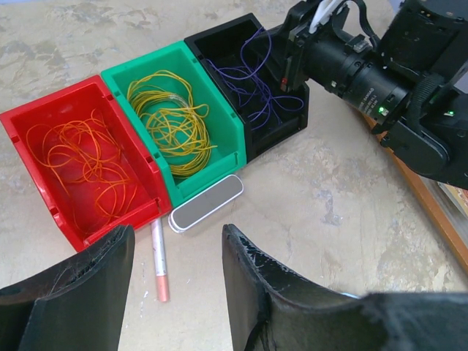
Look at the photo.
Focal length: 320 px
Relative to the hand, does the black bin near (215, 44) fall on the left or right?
Right.
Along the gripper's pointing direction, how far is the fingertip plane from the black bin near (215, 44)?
0.367 m.
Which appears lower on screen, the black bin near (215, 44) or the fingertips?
The fingertips.
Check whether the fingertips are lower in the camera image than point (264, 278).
No.
